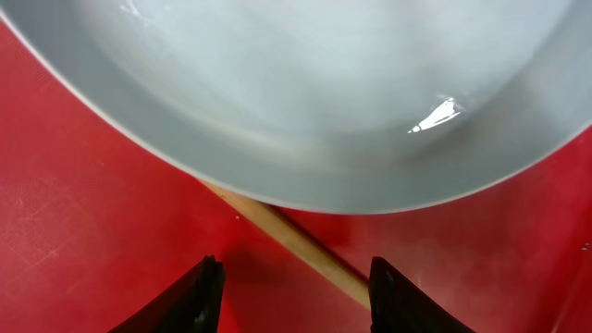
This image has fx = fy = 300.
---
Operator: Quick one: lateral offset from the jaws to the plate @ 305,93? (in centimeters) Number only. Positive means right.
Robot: +0.4
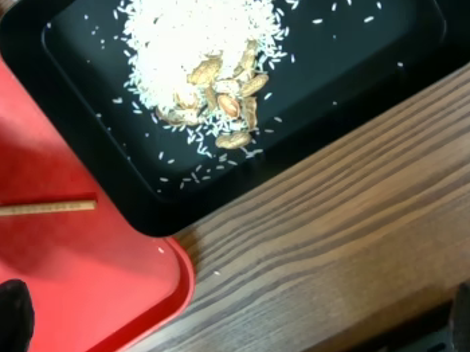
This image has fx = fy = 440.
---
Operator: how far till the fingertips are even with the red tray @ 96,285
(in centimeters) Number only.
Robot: 22.1
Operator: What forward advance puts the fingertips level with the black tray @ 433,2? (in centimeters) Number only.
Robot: 23.1
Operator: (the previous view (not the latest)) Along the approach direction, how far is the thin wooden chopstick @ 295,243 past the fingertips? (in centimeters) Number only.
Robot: 1.2
